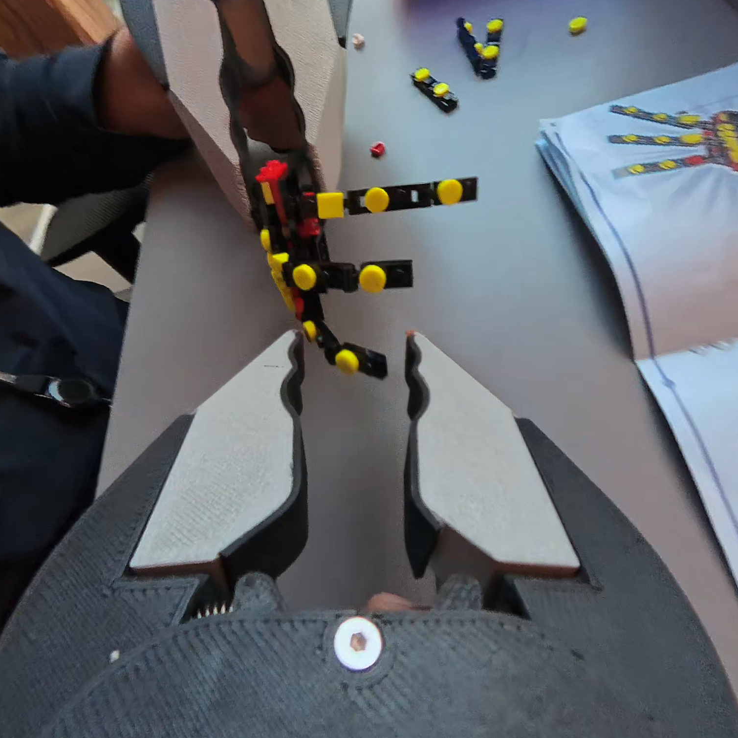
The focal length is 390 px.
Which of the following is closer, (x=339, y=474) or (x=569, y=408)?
(x=569, y=408)

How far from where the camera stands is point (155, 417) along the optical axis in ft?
0.741

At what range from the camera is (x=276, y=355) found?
0.116 m

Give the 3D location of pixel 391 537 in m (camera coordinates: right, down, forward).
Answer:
(0.008, 0.068, 0.158)

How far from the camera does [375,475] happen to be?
0.559 feet

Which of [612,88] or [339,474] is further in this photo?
[612,88]

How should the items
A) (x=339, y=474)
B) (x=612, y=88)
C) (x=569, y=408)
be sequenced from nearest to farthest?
(x=569, y=408), (x=339, y=474), (x=612, y=88)

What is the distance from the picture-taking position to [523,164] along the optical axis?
206 millimetres

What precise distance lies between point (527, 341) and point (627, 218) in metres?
0.059

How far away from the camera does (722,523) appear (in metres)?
0.126

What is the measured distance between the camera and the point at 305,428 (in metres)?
0.191

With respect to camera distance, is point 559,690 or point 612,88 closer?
point 559,690

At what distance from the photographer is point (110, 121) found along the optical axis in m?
0.289

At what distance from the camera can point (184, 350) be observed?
9.41 inches

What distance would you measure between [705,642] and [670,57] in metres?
0.259

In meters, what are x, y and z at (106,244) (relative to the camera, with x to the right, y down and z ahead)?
(-0.326, -0.153, 0.477)

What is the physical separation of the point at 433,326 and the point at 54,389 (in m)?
0.266

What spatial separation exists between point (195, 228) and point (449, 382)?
25.2 centimetres

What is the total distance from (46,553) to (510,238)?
0.349 m

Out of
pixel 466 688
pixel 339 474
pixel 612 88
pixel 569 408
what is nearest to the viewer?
pixel 466 688

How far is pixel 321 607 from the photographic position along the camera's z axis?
157 millimetres

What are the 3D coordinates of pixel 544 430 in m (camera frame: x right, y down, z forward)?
(0.067, 0.024, 0.155)

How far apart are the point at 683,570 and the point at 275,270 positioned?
169 mm
